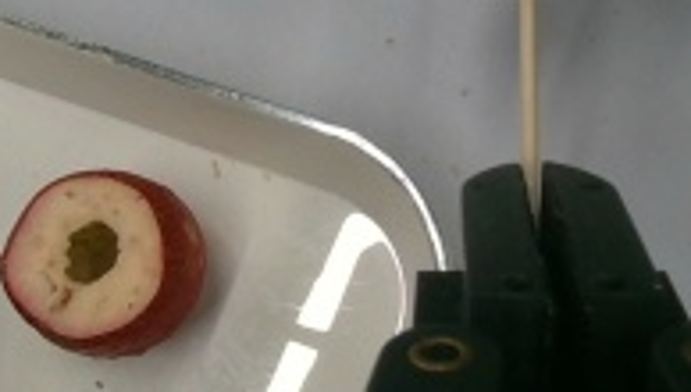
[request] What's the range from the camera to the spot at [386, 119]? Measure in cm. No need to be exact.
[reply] 15cm
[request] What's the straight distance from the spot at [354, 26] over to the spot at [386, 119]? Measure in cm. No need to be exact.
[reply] 2cm
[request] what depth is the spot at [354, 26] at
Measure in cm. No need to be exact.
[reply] 15cm
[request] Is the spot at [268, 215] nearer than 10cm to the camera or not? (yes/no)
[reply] no
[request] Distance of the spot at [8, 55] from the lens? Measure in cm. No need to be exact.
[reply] 15cm
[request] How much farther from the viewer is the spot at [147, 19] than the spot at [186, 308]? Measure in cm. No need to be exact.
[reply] 3cm
